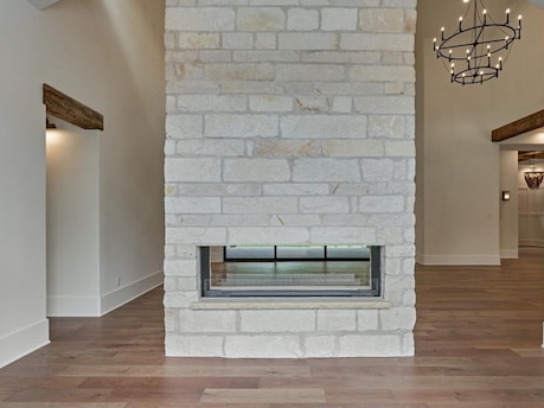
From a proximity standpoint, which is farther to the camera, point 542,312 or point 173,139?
point 542,312

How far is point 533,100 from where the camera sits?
318 inches

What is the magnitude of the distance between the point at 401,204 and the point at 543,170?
13007mm

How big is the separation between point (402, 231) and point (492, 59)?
7.84 m

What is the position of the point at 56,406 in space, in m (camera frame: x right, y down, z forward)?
(-1.21, 1.14, 2.33)

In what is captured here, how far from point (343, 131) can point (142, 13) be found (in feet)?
13.4

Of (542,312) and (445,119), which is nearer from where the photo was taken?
(542,312)

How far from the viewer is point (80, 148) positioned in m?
4.41

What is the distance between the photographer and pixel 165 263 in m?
3.12

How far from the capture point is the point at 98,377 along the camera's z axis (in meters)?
2.72

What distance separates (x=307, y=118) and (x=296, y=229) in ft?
2.72

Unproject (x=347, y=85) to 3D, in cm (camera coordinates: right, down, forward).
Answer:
(57, -87, 305)

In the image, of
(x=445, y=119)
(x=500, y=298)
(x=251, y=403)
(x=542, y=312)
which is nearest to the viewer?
(x=251, y=403)

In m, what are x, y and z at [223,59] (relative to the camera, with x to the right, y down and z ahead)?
(-0.35, -1.06, 3.11)

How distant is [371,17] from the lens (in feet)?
10.0

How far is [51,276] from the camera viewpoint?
4.38 metres

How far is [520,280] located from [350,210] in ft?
16.4

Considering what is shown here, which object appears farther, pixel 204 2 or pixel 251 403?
pixel 204 2

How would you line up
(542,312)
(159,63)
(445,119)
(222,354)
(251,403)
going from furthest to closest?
(445,119) → (159,63) → (542,312) → (222,354) → (251,403)

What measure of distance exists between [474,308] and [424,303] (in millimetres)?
567

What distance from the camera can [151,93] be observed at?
6053 millimetres

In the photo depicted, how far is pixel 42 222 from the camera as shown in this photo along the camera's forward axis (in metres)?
3.57

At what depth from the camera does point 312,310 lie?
9.91ft
